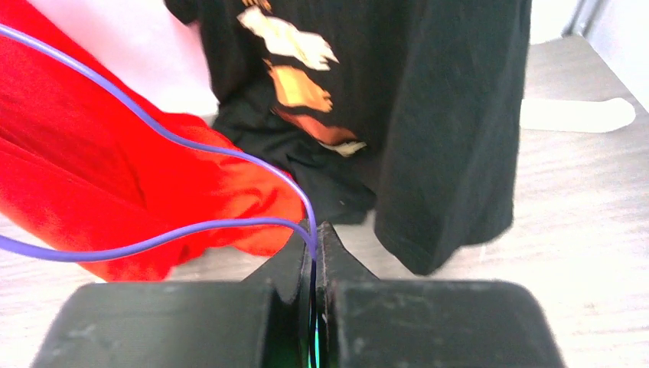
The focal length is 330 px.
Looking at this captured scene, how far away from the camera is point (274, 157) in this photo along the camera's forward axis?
1.492 ft

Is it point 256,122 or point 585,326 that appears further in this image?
point 256,122

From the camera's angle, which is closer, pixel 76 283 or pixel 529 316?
pixel 529 316

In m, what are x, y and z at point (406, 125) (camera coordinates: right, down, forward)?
(0.041, -0.030, 0.158)

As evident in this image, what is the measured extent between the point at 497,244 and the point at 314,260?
33.0 cm

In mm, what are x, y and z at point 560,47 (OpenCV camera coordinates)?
(361, -211, 492)

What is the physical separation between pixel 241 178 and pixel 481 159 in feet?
1.11

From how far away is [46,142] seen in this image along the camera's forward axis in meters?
0.30

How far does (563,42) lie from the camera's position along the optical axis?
49.6cm

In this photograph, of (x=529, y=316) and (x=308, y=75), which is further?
(x=308, y=75)

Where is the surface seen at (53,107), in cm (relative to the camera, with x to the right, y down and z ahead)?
(-27.6, -8.3, 33.8)

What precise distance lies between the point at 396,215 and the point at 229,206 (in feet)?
0.96

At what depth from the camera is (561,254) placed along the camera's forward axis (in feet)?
1.11

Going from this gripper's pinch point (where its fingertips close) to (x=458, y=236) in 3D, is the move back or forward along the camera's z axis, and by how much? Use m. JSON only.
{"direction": "forward", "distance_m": 0.055}

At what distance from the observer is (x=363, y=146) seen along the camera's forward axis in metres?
0.37

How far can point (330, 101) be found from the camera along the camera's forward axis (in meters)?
0.29

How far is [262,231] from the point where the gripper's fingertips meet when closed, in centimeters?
28.2

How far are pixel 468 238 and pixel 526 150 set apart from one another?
26.1 cm

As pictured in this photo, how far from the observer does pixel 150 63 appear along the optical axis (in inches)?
20.91

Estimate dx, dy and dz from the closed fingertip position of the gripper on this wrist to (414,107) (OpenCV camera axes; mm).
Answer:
(46, -55, 1)

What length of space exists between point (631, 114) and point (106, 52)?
720 millimetres

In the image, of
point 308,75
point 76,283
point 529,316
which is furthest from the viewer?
point 76,283

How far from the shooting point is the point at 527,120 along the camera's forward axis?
1.395ft

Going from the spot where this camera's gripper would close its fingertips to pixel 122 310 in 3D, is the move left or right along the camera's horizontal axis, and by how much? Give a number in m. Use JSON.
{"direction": "left", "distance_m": 0.017}

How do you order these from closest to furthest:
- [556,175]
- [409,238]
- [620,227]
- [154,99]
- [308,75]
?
[409,238]
[308,75]
[620,227]
[556,175]
[154,99]

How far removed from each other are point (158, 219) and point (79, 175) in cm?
10.7

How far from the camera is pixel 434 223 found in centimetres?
18.5
